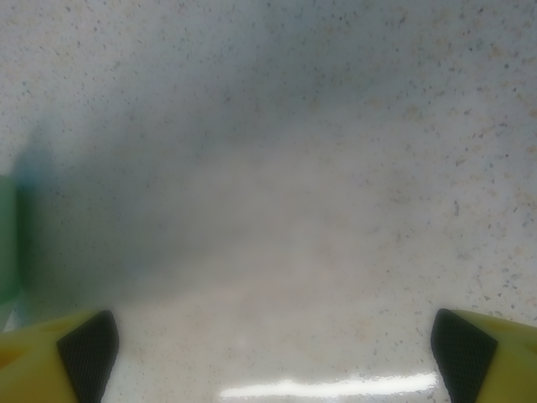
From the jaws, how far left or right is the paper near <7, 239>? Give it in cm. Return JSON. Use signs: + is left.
{"left_cm": 23.1}
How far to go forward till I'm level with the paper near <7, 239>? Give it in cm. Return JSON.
{"answer_cm": 17.1}
